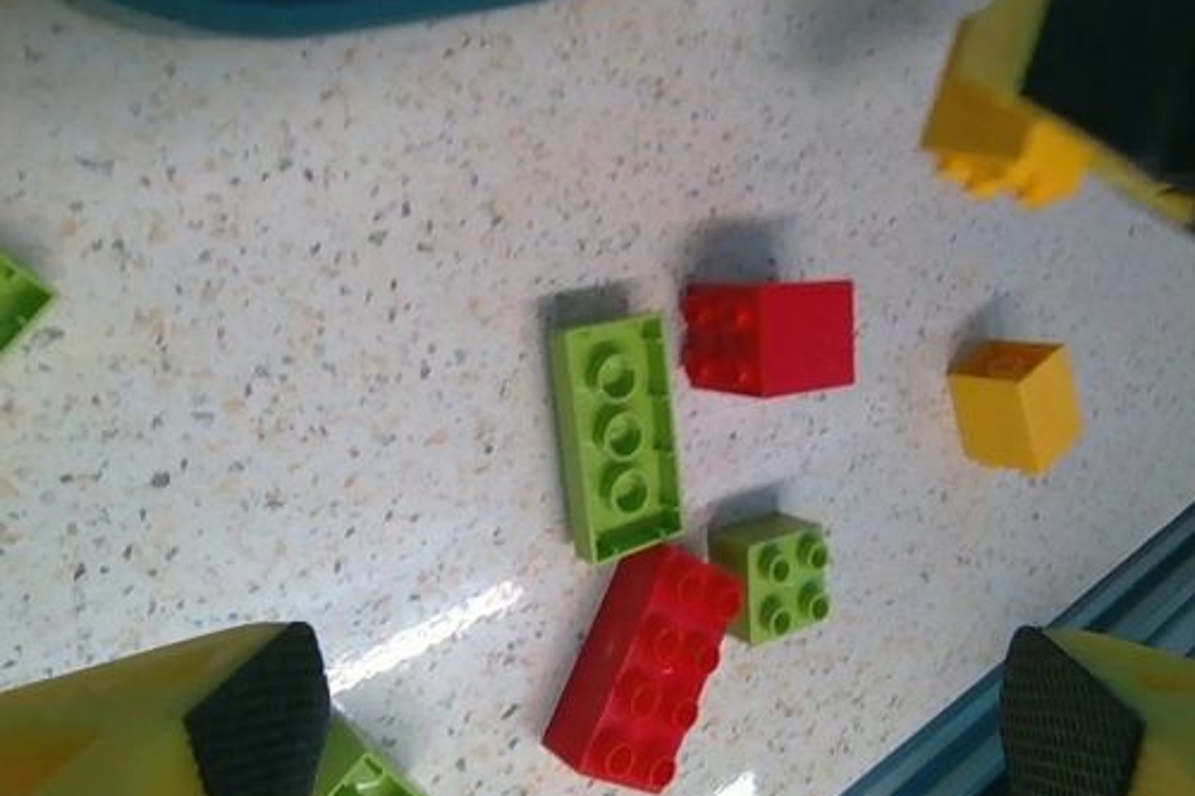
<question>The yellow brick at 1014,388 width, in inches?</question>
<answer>~1.8 inches</answer>
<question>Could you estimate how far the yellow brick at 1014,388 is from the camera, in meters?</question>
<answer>~0.335 meters</answer>
